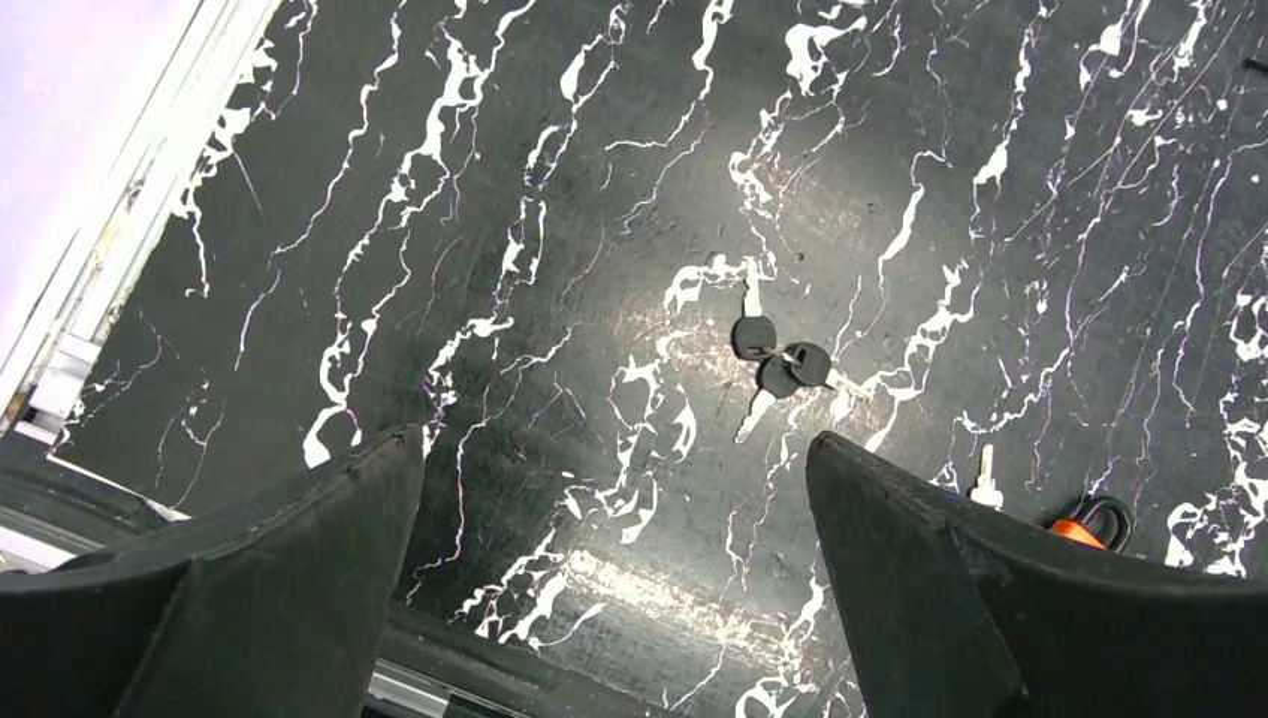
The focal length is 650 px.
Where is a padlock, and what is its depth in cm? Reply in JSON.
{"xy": [1080, 516], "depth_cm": 35.4}
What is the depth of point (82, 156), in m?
0.312
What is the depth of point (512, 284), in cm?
33.2
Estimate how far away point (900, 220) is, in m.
0.356
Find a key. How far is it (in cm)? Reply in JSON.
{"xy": [754, 340], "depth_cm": 34.1}
